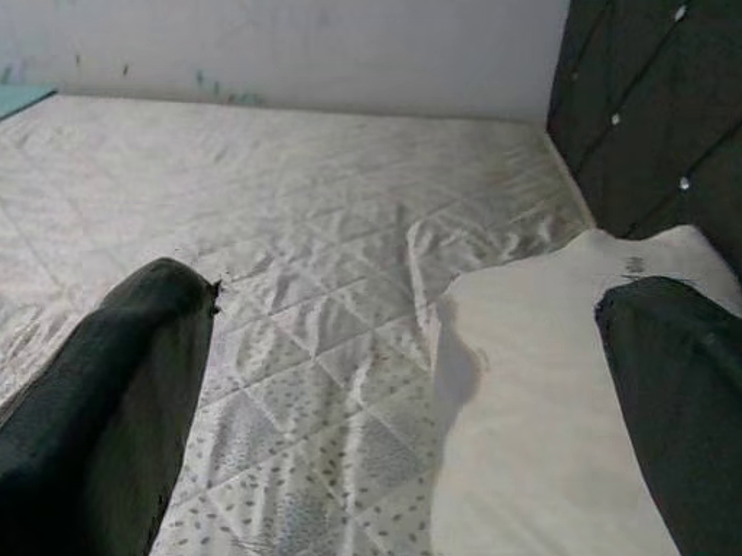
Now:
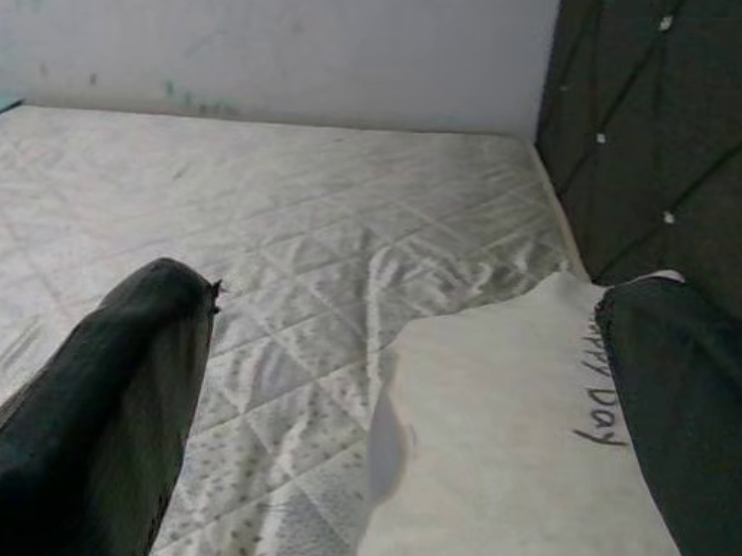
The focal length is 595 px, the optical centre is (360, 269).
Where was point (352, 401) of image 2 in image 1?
[408, 346]
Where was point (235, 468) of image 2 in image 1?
[314, 398]
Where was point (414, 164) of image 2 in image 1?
[436, 147]
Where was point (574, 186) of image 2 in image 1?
[589, 164]
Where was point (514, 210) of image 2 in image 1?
[532, 188]
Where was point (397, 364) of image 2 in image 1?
[456, 305]
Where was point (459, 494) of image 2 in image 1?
[534, 391]
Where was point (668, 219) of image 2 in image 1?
[684, 184]
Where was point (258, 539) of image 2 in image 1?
[342, 454]
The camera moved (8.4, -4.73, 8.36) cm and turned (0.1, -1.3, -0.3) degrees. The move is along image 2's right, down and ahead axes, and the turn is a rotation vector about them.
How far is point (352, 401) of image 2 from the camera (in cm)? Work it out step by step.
In image 1: (408, 346)
Lens distortion: small
With the camera's turn undone = (408, 346) rotated by (-0.1, 1.3, 0.3) degrees = (421, 348)
Parallax in x = 421 - 352 = 69 px
Pixels from centre = 421 - 360 = 61 px
Depth = (focal length * move right - pixels from centre * move ahead) / parallax = (595 * 8.4 - 61 * 8.36) / 69 = (4998 - 509.96) / 69 = 4488.04 / 69 = 65.0 cm
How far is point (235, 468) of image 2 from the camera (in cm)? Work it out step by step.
In image 1: (314, 398)
Lens distortion: small
With the camera's turn undone = (314, 398) rotated by (-0.1, 1.3, 0.3) degrees = (327, 399)
Parallax in x = 327 - 235 = 92 px
Pixels from centre = 327 - 360 = -33 px
Depth = (focal length * move right - pixels from centre * move ahead) / parallax = (595 * 8.4 - (-33) * 8.36) / 92 = (4998 - (-275.88)) / 92 = 5273.88 / 92 = 57.3 cm
